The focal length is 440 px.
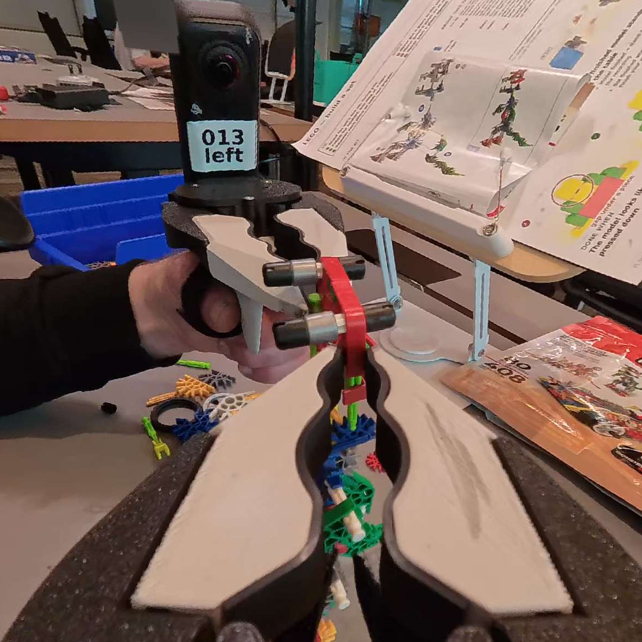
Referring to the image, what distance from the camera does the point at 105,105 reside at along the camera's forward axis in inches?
39.36

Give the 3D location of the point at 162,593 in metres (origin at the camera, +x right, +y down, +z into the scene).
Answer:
(-0.023, 0.040, 0.061)

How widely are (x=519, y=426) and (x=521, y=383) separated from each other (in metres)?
0.075

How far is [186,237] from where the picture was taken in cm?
22.6

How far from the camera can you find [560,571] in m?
0.059

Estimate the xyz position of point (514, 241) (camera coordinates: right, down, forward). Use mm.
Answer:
(159, -61, 366)

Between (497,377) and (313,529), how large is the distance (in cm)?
43.7

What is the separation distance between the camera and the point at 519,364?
1.633 feet

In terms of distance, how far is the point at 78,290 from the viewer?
1.138 ft

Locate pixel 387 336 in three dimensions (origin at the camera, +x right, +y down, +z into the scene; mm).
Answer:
(82, 24, 538)

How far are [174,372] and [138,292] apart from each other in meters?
0.155

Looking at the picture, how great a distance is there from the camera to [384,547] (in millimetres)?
69

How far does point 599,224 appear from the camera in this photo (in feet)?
1.074

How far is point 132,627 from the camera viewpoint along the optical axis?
0.184 feet

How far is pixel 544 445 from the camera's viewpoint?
0.371 meters
